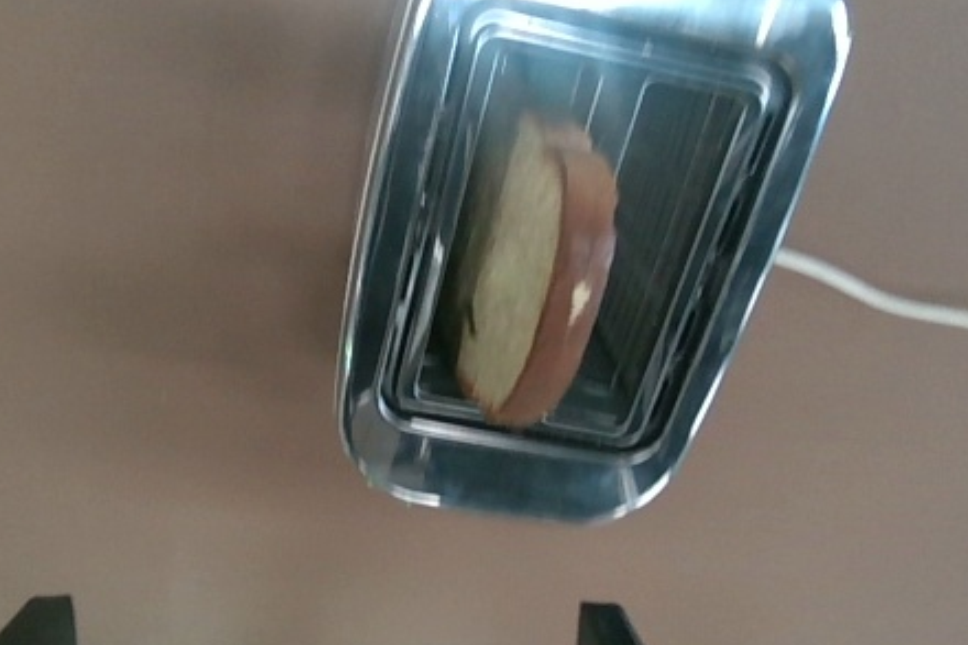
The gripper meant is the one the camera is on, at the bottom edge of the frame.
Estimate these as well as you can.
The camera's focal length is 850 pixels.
Operator: If the end effector should aim straight at the bread, what in-plane move is needed? Roughly is fine.
Robot: right 6 cm and up 7 cm
Operator: How much distance separates the camera from the bread? Roughly is fine.
Robot: 27 cm
